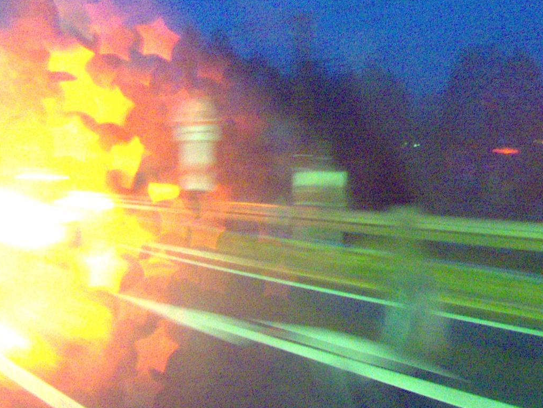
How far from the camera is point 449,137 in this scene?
23899 mm

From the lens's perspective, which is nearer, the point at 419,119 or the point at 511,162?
the point at 511,162

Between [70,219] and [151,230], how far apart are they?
3478 mm

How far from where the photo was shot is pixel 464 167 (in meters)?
24.1

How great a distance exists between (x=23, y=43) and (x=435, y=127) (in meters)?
50.5

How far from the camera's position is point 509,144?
19324 mm

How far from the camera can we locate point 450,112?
21.5m

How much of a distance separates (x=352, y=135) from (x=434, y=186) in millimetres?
4322

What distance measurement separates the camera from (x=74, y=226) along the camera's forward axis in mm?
7678

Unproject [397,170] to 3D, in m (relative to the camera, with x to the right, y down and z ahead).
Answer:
(6.21, -1.59, 25.49)

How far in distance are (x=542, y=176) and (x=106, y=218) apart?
1551cm

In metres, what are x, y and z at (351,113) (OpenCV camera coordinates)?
(3.94, -4.28, 25.28)

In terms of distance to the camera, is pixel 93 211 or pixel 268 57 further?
pixel 268 57

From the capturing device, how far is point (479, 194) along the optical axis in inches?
768

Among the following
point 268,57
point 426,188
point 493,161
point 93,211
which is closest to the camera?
point 93,211

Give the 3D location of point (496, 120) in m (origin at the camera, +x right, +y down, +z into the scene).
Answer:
(8.50, -3.05, 19.13)

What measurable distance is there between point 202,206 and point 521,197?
13.7 m

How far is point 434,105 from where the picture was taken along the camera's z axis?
72.4 feet

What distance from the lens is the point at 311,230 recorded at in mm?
7745

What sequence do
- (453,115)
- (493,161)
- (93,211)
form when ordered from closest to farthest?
(93,211), (493,161), (453,115)

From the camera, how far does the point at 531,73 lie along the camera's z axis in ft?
58.3

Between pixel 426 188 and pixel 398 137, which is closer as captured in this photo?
pixel 398 137

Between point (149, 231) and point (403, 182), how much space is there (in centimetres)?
1521
